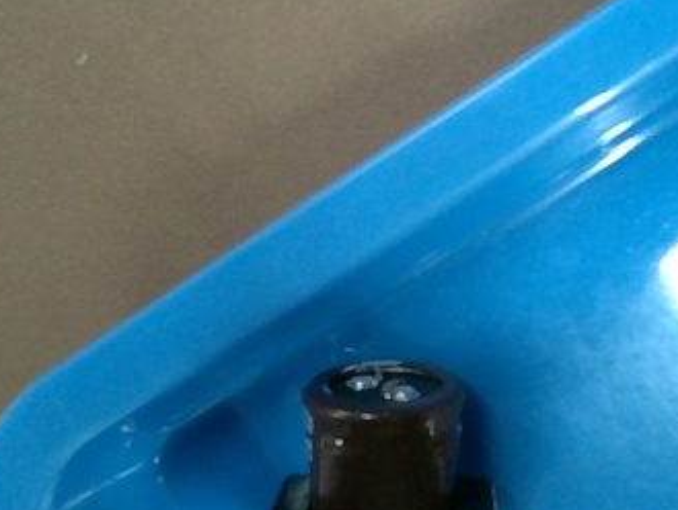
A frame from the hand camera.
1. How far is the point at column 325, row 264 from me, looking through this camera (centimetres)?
It's 12.8 centimetres away.
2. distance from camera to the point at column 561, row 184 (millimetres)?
I'd say 147 millimetres.
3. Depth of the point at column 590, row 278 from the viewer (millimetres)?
It's roughly 151 millimetres from the lens.
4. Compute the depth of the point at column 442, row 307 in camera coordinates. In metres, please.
Estimated at 0.155 metres.
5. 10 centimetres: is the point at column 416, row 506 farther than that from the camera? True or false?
true
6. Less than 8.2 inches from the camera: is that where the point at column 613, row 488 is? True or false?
true
